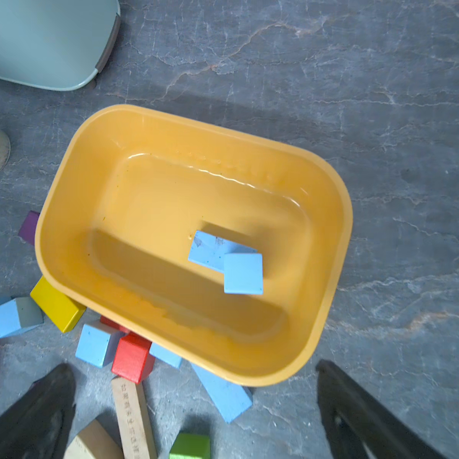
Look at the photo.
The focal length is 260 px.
Prompt: Along the gripper's axis, how far is the yellow tub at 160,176 ahead of the jaws in mm?
Response: 211 mm

Prompt: how far is the yellow tub off the gripper line vertically in the hand cam
I need it in mm.
Response: Up by 10 mm

Prompt: Camera view: the yellow tub left or right of the gripper?
Response: Left

Prompt: How far is the pale blue block at 208,249 from my fingertips in mm?
Response: 149 mm

